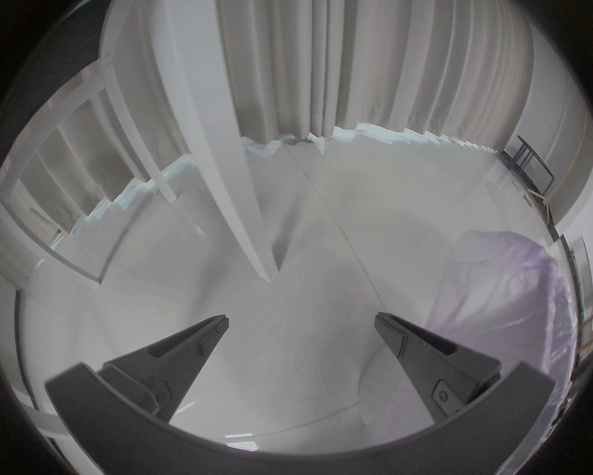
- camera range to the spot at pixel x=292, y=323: 9.1 in
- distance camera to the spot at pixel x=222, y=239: 12.2 in
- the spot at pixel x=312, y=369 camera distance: 7.6 in
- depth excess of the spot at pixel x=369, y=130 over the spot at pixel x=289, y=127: 5.4 in
